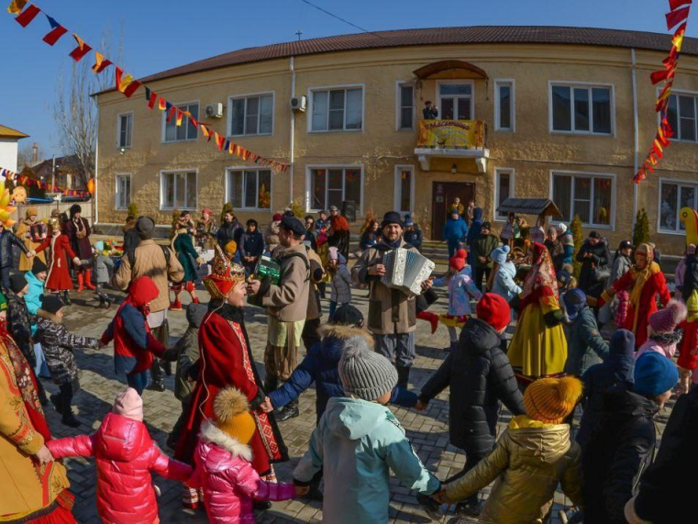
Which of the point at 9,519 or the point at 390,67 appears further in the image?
the point at 390,67

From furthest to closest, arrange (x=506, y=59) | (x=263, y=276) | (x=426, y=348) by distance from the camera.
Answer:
(x=506, y=59) → (x=426, y=348) → (x=263, y=276)

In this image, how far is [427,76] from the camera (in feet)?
65.9

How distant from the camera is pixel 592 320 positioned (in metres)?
5.36

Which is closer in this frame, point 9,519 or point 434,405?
point 9,519

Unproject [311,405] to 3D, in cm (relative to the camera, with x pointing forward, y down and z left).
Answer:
(633, 161, 42)

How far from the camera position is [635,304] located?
6.56 metres

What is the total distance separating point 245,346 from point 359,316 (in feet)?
3.07

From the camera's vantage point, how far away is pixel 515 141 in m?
19.8

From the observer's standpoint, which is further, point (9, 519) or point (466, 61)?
point (466, 61)

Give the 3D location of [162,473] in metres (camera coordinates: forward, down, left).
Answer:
(3.73, 1.38, 1.21)

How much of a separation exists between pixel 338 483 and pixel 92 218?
2929 centimetres

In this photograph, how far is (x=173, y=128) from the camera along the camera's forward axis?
25458 mm

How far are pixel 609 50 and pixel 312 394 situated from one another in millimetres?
17801

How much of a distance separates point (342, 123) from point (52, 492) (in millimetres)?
19457

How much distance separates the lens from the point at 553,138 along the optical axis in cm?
1955

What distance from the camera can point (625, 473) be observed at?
2.73 metres

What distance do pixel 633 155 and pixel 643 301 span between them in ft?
48.1

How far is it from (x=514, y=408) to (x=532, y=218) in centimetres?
1693

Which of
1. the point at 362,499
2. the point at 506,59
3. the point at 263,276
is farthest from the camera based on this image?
the point at 506,59

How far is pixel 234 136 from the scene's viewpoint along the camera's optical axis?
77.5 feet

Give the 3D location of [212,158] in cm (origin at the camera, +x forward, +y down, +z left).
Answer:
(2416, -441, 578)

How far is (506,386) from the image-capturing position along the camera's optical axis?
3848 millimetres
